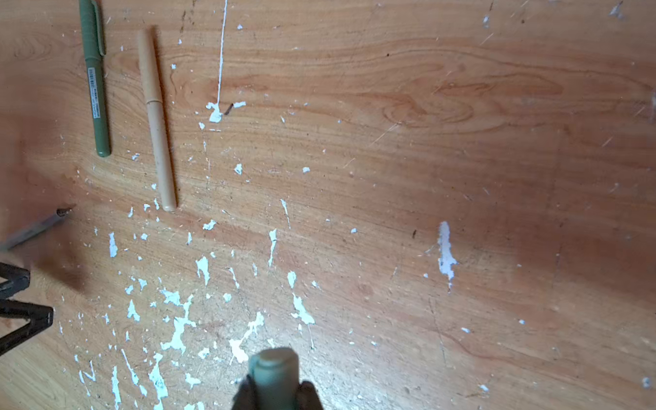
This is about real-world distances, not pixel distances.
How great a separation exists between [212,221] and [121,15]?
7.75 inches

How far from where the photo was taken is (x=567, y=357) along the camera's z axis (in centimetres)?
17.2

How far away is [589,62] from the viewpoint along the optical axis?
0.18 meters

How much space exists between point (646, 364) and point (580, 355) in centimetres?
2.2

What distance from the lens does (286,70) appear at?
0.22 meters

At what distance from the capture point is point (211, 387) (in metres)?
0.22

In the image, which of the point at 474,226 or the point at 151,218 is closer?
the point at 474,226

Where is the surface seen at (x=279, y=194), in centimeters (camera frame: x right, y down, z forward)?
(-3.4, -0.6, 21.6)

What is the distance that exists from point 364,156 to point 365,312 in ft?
0.28

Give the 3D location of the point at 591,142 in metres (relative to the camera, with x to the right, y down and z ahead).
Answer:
(0.120, -0.027, 0.175)

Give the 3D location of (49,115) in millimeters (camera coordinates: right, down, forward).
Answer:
(-276, -84, 287)

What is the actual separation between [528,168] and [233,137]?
0.572ft

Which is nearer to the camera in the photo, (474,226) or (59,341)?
(474,226)

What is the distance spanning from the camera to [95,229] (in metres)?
0.26

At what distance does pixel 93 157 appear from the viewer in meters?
0.27

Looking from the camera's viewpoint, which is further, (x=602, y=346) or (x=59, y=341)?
(x=59, y=341)

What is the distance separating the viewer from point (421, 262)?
191 millimetres

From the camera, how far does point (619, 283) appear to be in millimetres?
169

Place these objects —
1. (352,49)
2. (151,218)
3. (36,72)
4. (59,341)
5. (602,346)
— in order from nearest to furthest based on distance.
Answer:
(602,346) < (352,49) < (151,218) < (59,341) < (36,72)

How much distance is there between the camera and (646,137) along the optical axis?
0.17m

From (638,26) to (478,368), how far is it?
0.17 metres

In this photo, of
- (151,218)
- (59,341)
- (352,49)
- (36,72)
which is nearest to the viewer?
(352,49)
